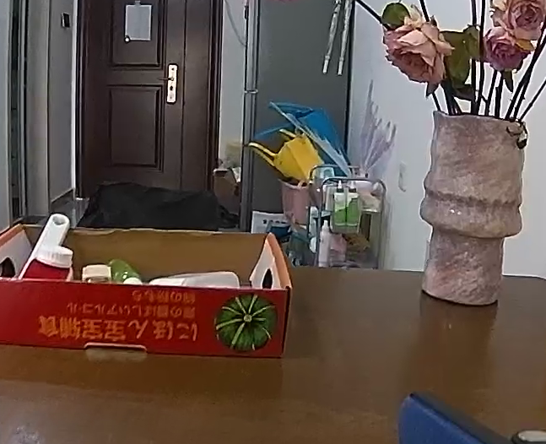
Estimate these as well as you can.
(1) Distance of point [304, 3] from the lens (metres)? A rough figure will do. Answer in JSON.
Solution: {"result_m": 3.24}
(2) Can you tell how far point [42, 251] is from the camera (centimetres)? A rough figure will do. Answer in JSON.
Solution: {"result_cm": 68}
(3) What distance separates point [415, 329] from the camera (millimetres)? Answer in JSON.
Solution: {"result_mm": 699}
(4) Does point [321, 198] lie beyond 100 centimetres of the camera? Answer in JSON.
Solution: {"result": true}
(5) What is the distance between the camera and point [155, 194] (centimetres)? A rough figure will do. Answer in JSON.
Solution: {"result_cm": 210}
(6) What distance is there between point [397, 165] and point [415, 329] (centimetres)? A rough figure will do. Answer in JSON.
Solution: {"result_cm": 164}
